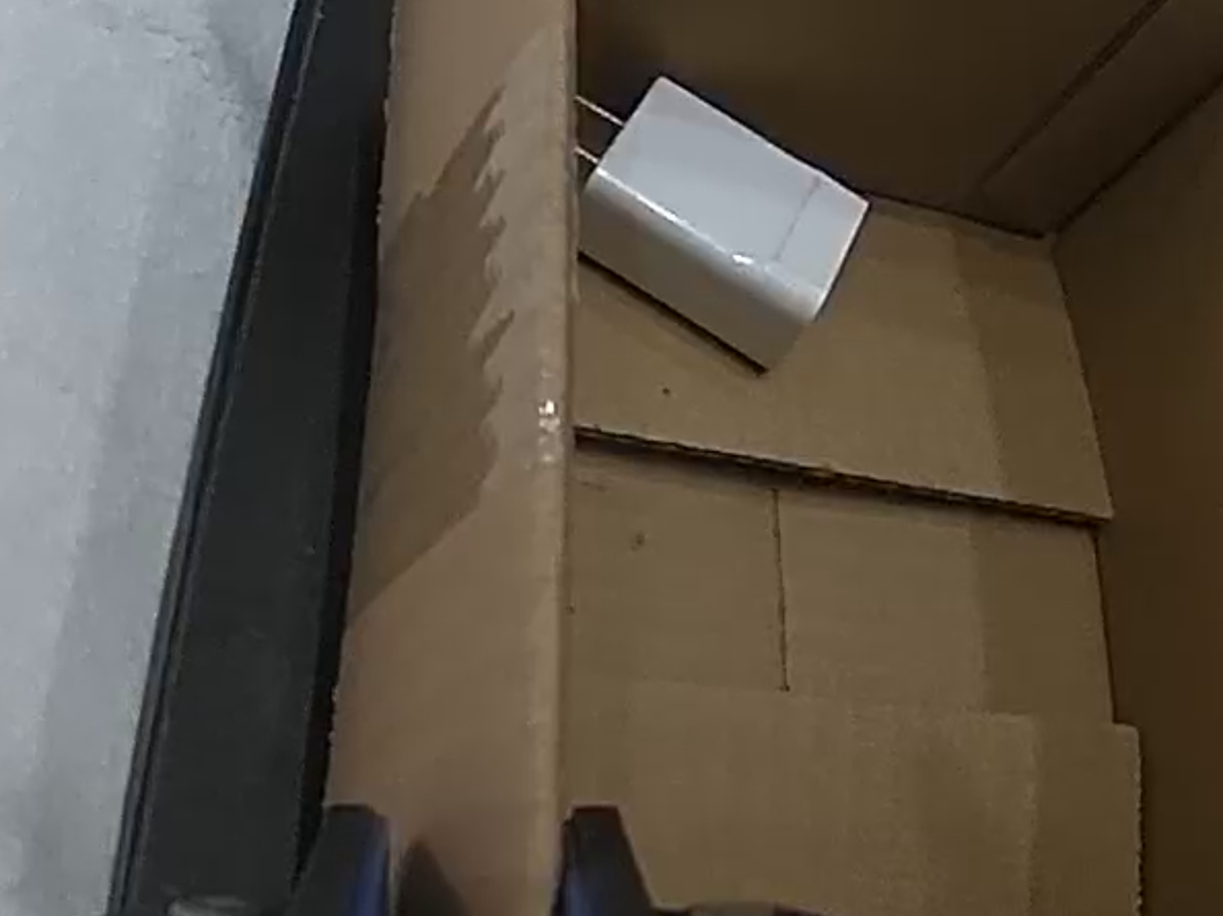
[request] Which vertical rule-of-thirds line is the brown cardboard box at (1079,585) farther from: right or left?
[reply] left
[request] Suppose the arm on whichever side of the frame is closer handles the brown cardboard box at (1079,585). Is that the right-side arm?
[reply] yes
